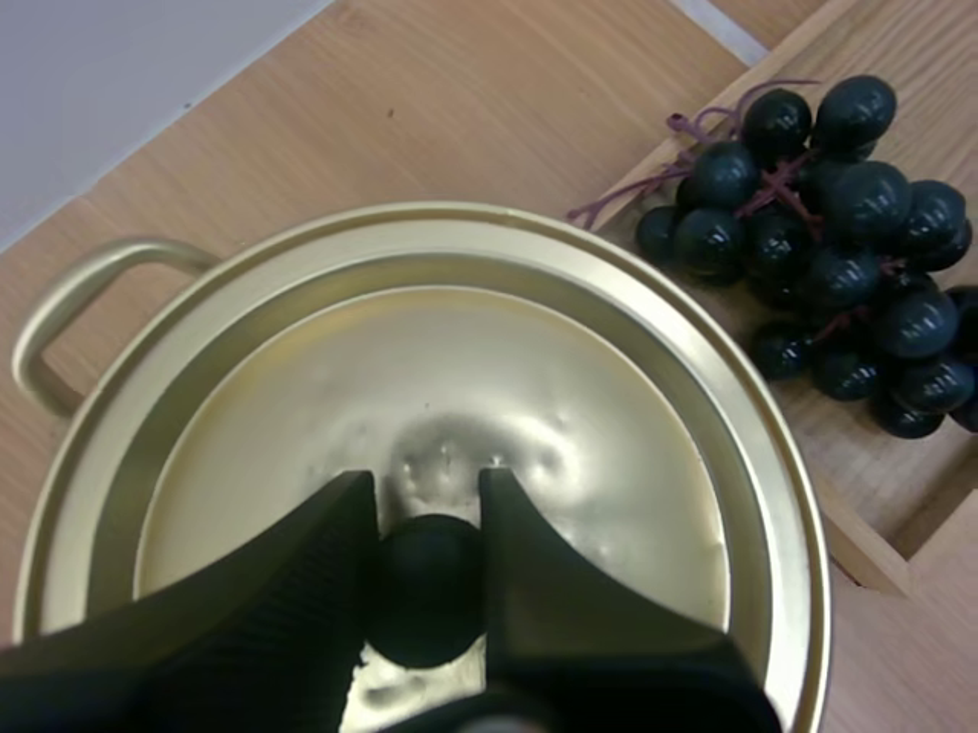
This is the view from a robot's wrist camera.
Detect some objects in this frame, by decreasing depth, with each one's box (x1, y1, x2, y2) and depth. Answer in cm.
wooden tray: [594, 0, 978, 596]; 20.2 cm
dark grape bunch: [570, 75, 978, 438]; 18.9 cm

